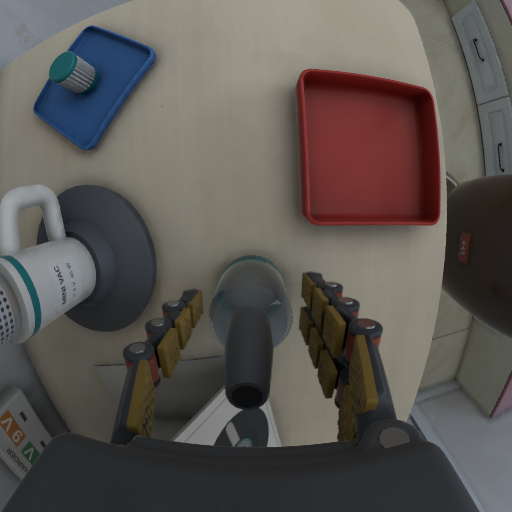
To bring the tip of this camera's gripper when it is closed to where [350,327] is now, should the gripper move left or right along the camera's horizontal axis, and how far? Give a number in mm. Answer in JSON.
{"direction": "right", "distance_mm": 42}

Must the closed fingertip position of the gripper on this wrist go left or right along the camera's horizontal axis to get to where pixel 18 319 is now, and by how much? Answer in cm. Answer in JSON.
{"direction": "left", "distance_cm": 13.5}

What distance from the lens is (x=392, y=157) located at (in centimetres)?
19.2

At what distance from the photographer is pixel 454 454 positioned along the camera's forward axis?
0.708 metres

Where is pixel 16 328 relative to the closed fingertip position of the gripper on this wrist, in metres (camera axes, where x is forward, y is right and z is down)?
(-0.063, -0.137, 0.006)

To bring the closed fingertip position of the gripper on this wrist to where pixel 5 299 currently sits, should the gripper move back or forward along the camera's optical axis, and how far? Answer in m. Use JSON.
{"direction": "back", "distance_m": 0.071}

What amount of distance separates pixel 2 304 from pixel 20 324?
0.020 m

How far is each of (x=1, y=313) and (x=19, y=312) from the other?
0.015m

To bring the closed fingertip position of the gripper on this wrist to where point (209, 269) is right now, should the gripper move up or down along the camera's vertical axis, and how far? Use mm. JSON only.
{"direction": "up", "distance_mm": 25}

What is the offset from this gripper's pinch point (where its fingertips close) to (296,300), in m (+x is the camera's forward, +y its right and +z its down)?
(0.059, 0.039, 0.002)

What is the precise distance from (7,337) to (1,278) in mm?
34

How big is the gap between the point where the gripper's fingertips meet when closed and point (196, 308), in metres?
0.036

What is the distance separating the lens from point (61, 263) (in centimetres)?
14.4

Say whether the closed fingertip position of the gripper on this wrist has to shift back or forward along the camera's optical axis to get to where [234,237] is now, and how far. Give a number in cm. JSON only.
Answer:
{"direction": "forward", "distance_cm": 4.7}

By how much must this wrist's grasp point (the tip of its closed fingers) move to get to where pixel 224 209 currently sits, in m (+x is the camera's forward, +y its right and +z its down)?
(0.042, -0.022, -0.074)

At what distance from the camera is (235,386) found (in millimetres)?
91

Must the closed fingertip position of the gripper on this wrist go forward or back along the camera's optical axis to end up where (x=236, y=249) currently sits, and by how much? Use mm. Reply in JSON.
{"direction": "forward", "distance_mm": 49}

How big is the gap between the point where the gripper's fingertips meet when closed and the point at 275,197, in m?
0.095

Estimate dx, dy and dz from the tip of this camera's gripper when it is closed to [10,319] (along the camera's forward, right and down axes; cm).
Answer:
(-7.0, -13.4, -0.1)

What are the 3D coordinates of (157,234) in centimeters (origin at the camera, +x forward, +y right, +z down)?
(21.1, -8.4, -1.8)
